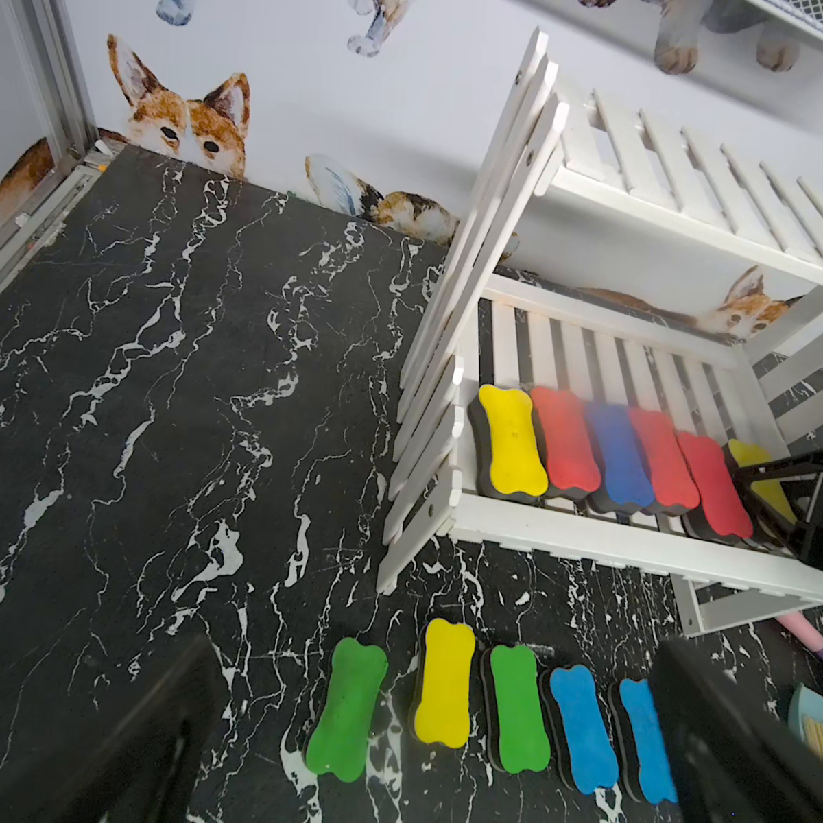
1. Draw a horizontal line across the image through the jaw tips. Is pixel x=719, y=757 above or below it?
In the image, pixel x=719, y=757 is below the jaw tips.
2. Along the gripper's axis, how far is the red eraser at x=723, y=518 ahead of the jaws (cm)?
Looks like 17.1 cm.
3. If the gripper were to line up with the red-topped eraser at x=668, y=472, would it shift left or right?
I'd say right.
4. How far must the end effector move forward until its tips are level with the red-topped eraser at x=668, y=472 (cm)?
Approx. 18.9 cm.
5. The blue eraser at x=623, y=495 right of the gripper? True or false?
True
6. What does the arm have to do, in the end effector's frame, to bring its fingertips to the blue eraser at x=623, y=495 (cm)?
Measured from the fingertips in gripper coordinates, the blue eraser at x=623, y=495 lies 11.4 cm to the right, 8.7 cm down and 16.5 cm forward.
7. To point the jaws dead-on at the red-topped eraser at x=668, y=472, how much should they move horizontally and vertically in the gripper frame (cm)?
Go 15.2 cm to the right and 8.8 cm down.
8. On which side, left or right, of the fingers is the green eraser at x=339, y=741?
Should be left.
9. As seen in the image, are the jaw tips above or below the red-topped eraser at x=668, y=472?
In the image, the jaw tips are below the red-topped eraser at x=668, y=472.
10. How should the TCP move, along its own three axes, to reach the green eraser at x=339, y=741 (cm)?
Using the gripper's own axes, the move from the fingertips to the green eraser at x=339, y=741 is 6.1 cm to the left, 21.6 cm down and 10.3 cm forward.
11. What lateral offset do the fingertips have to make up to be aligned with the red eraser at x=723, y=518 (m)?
0.185 m to the right, roughly.
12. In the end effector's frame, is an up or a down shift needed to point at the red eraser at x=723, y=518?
For pointing at the red eraser at x=723, y=518, the required vertical shift in the gripper's own frame is down.
